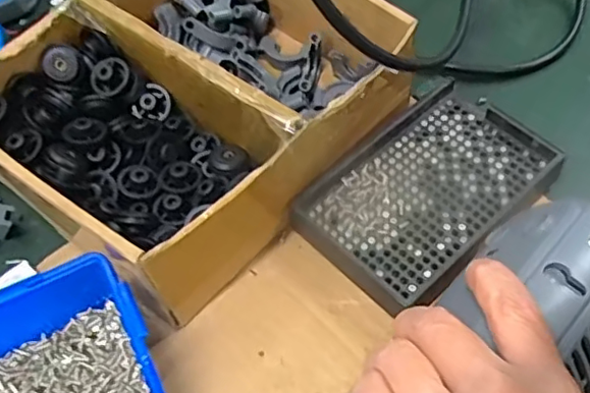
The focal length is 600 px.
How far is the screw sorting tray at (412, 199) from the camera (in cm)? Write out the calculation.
Endpoints: (340, 271), (505, 113)
True size ≈ 13.0 cm
Apparent size = √((505 − 340)² + (271 − 113)²) = 228 px
Distance from the camera = focal length × true size / apparent size = 600 × 13.0 / 228 = 34.2 cm
